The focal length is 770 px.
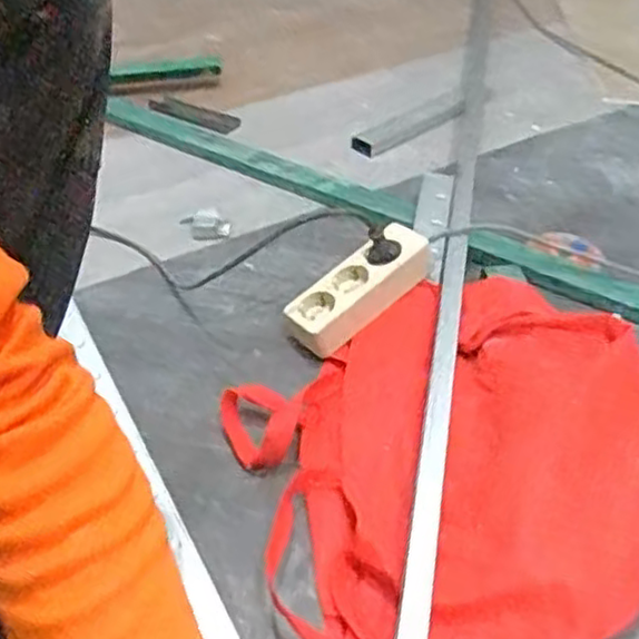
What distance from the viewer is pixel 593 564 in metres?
0.537

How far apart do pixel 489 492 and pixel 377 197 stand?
47.8 cm

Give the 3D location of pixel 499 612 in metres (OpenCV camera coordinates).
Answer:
(0.125, 0.205, 0.537)

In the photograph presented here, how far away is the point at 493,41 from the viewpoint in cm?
150.8

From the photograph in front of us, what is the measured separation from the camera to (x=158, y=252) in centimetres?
91.3

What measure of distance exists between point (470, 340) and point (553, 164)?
475 millimetres

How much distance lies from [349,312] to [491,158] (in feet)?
1.577

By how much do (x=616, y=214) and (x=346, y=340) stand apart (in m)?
0.449

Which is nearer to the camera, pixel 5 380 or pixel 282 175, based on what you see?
pixel 5 380

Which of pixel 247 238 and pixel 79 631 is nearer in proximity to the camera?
pixel 79 631

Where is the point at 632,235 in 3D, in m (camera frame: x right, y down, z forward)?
(0.377, -0.101, 0.947)

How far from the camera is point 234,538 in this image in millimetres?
613

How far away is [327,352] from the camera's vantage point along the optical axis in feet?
2.481

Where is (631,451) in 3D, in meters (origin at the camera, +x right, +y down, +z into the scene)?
(0.230, 0.097, 0.575)

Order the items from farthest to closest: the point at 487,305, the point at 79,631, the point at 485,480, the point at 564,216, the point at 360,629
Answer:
the point at 564,216 → the point at 487,305 → the point at 485,480 → the point at 360,629 → the point at 79,631

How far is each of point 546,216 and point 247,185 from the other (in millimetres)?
393

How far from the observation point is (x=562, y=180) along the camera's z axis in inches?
42.13

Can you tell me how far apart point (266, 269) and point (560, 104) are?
28.02 inches

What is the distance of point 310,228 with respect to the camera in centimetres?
93.9

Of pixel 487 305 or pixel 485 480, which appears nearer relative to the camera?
pixel 485 480

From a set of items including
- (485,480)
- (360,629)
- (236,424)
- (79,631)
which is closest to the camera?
(79,631)

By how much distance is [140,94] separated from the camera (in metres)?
1.182

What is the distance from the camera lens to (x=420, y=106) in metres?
1.186
